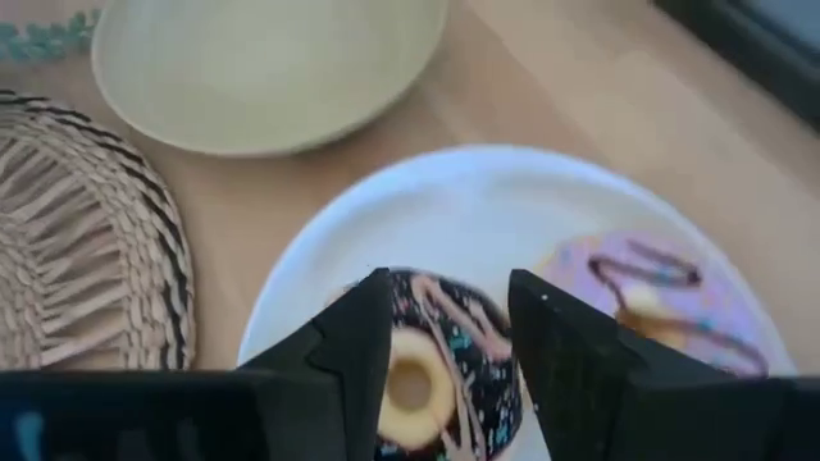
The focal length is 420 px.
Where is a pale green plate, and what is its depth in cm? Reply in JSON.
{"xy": [258, 64], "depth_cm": 24.4}
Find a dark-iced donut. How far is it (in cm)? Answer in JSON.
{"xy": [429, 346], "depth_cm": 14.4}
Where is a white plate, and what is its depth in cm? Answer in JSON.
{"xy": [513, 206], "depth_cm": 19.3}
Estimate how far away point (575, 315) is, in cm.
7.8
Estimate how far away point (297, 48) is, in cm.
24.8
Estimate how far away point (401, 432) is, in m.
0.134
